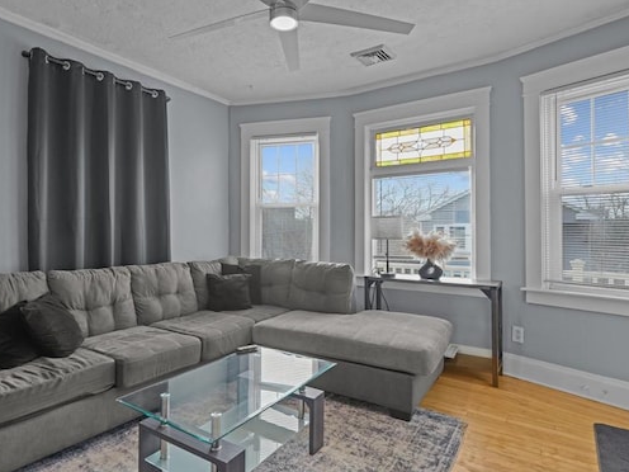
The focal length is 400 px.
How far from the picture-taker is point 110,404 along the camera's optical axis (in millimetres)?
2216

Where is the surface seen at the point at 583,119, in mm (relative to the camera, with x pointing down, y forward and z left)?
(-890, 3212, -2054)

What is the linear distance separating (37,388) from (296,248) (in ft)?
10.0

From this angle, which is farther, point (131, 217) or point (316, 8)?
point (131, 217)

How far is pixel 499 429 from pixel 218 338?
191cm

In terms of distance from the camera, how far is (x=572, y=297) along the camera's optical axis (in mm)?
3193

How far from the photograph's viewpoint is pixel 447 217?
3977 millimetres

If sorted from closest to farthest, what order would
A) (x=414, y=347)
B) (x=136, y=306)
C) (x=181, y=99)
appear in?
(x=414, y=347)
(x=136, y=306)
(x=181, y=99)

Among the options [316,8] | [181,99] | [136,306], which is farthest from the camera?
[181,99]

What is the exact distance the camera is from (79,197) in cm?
297

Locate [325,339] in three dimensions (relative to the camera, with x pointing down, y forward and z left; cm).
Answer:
(74, 287, -7)

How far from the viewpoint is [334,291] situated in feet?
11.8

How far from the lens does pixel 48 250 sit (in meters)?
2.85

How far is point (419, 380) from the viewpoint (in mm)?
2638

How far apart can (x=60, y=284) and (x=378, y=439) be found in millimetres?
2297

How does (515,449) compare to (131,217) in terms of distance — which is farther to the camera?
(131,217)

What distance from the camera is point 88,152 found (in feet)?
10.2

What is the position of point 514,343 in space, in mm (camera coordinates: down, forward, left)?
(912, 3517, -1686)

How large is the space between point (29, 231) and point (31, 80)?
1105mm

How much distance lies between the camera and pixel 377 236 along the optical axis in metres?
3.79

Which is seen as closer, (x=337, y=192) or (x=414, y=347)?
(x=414, y=347)

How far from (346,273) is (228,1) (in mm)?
2311

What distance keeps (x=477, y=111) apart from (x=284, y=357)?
9.19ft
